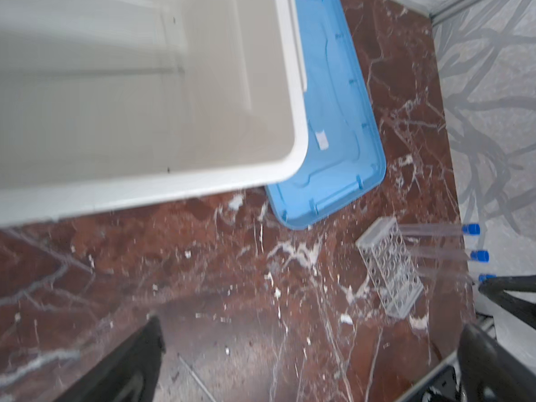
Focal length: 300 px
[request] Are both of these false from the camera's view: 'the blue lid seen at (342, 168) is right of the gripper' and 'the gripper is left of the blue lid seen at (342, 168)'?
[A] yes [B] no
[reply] B
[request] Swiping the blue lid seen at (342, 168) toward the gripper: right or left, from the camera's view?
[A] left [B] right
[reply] A
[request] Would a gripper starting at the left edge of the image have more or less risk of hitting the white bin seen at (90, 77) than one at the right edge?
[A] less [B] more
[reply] B
